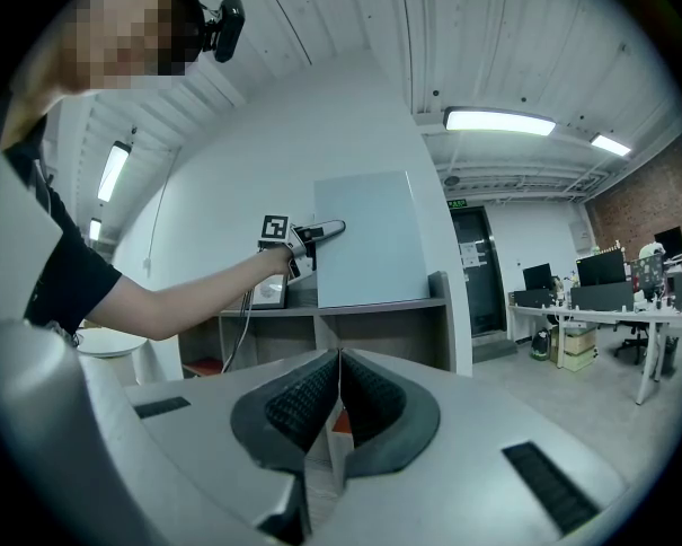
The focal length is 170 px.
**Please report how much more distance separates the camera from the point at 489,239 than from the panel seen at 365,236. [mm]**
2224

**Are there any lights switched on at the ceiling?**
Yes, they are lit

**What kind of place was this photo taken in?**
An indoor office

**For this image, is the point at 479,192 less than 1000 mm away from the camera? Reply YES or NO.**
NO

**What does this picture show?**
A wide-angle view past a gripper's dark jaws shows a person reaching out with a device on their hand toward a pale board standing on a shelf unit, with desks and monitors off to the right.

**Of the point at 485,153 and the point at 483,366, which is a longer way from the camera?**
point at 483,366

